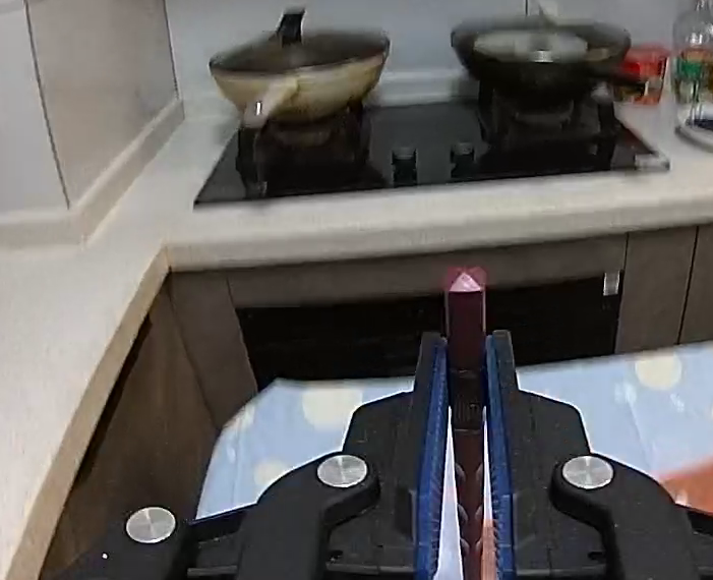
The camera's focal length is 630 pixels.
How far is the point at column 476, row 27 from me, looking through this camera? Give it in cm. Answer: Depth: 102.1 cm.
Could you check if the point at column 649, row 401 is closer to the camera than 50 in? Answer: yes
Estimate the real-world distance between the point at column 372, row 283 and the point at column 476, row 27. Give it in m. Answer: The distance is about 0.502 m.
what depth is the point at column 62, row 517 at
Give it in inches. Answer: The depth is 21.1 in.
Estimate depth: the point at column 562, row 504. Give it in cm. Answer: Its depth is about 7.2 cm.
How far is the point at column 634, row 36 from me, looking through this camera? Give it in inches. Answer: Roughly 48.0 in.
